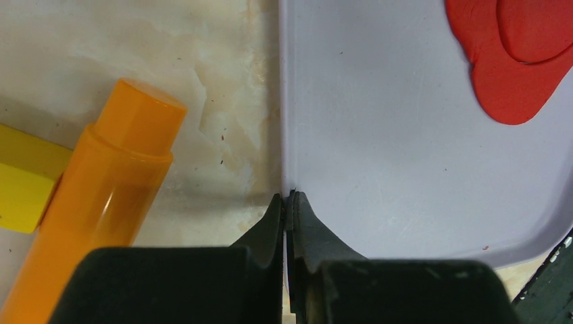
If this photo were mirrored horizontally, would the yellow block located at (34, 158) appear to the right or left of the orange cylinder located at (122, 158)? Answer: right
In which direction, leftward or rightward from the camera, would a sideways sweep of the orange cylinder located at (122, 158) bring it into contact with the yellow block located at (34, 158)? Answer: leftward
